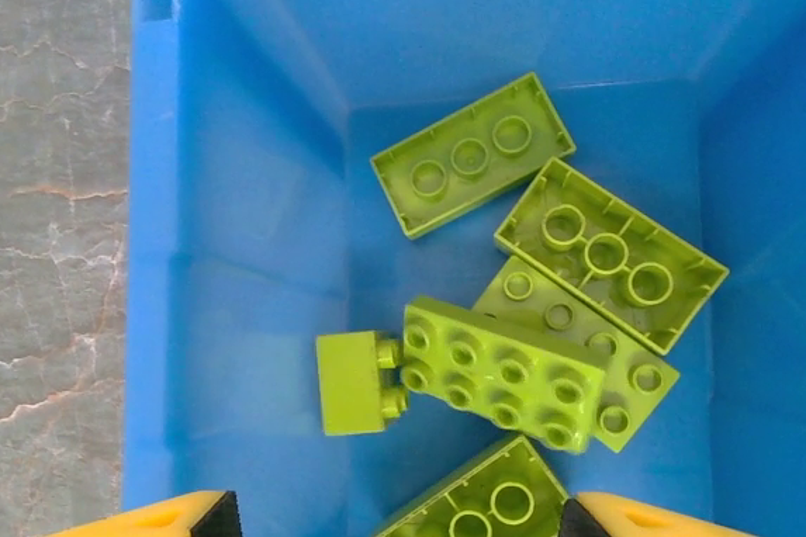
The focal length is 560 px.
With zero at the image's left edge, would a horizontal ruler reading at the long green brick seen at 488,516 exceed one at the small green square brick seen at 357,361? yes
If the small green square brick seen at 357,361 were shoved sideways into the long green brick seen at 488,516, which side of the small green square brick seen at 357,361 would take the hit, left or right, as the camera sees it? right
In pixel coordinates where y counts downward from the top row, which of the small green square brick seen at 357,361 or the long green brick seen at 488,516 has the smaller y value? the small green square brick
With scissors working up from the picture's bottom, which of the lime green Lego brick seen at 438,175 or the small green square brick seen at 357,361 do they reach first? the small green square brick
